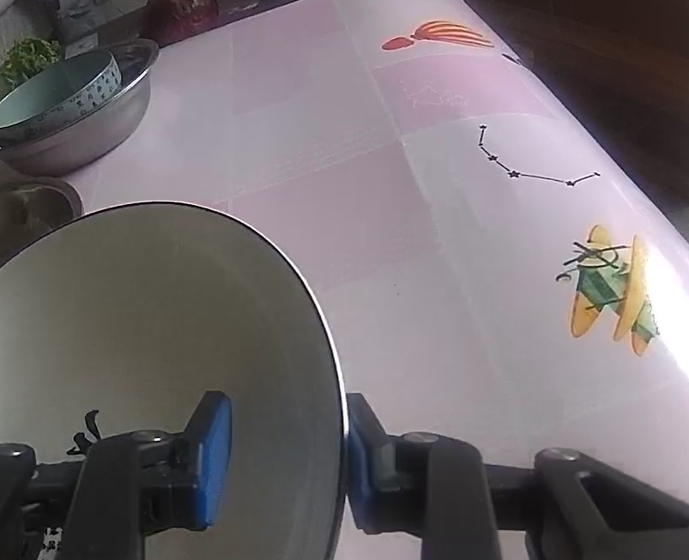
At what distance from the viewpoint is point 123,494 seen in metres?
0.076

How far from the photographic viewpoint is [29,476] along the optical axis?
0.274 feet

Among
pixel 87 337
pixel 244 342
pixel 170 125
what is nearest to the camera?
pixel 244 342

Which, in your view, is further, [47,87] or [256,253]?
[47,87]

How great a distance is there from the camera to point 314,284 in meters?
0.286

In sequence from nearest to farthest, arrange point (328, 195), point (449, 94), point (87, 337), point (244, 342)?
point (244, 342) < point (87, 337) < point (328, 195) < point (449, 94)

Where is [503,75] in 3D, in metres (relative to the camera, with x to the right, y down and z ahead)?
(0.106, -0.132, 0.397)

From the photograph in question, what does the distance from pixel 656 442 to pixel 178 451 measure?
156mm

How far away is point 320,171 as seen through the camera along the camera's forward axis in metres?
0.352

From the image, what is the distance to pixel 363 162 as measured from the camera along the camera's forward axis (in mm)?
345

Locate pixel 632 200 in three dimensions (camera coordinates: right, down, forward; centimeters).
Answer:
(13.8, -3.6, 28.2)

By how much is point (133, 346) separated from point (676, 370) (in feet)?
0.596

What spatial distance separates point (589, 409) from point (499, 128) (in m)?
0.182

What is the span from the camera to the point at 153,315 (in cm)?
18.7

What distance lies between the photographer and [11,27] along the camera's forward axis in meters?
1.329

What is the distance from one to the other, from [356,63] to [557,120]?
160 mm

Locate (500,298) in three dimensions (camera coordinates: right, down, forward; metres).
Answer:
(0.062, 0.007, 0.248)

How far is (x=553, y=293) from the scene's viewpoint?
0.788ft

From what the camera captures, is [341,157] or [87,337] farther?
[341,157]

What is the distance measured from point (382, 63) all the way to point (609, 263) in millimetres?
246

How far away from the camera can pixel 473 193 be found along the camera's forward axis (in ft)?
0.978

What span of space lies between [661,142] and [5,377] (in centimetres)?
98.1

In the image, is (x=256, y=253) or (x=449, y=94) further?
(x=449, y=94)
